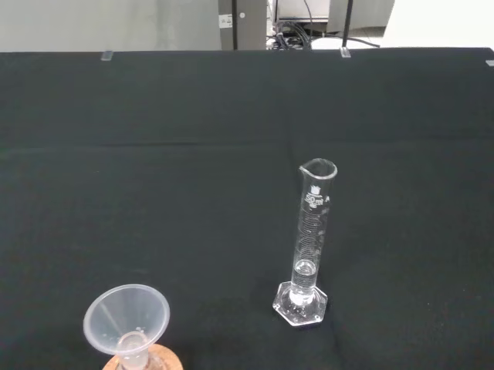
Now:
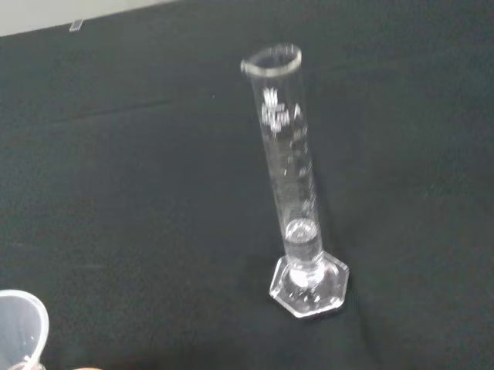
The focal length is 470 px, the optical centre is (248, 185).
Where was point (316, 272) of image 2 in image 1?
[308, 297]
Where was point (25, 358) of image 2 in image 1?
[137, 328]
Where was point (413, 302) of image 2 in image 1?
[369, 325]
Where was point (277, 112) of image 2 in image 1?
[316, 199]
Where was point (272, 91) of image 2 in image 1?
[317, 188]
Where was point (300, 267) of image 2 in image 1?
[300, 291]
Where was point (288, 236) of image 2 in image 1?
[297, 269]
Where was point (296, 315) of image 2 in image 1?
[291, 324]
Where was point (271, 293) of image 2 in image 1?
[274, 306]
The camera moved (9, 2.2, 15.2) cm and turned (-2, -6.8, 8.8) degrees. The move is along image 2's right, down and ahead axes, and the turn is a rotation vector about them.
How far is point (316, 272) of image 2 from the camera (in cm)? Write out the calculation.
Same point in image 1: (308, 297)
Lens distortion: small
With the camera's turn undone = (308, 297) rotated by (2, 6.8, -8.8) degrees = (381, 267)
Shift in x = 381 - 316 = 65 px
Pixels from centre = 381 - 248 = 133 px
Depth = (focal length · move right - pixels from centre · move ahead) / shift = (470 · 9 - 133 · 15.2) / 65 = (4230 - 2021.6) / 65 = 2208.4 / 65 = 34.0 cm
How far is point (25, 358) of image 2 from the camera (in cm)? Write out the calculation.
Same point in image 1: (137, 328)
Lens distortion: small
With the camera's turn undone = (137, 328) rotated by (2, 6.8, -8.8) degrees = (216, 319)
Shift in x = 216 - 25 = 191 px
Pixels from centre = 216 - 248 = -32 px
Depth = (focal length · move right - pixels from centre · move ahead) / shift = (470 · 9 - (-32) · 15.2) / 191 = (4230 - (-486.4)) / 191 = 4716.4 / 191 = 24.7 cm
